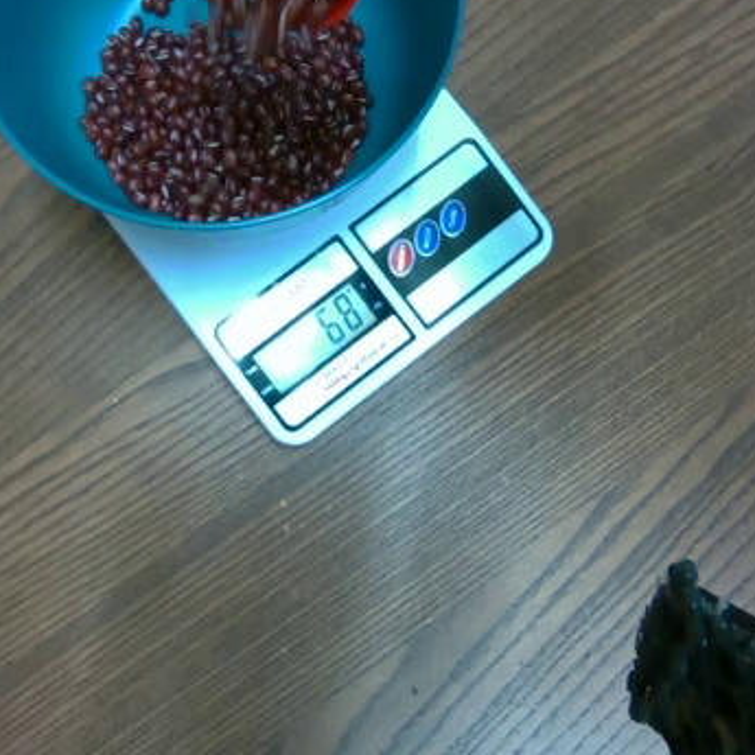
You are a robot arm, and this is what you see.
My fingers vs the flat white kitchen scale seen at (379, 296): how far apart, left to right? -> That's 2.7cm right.
How far past the fingertips, in the pointing direction, is the flat white kitchen scale seen at (379, 296)? -> 21.5cm ahead.
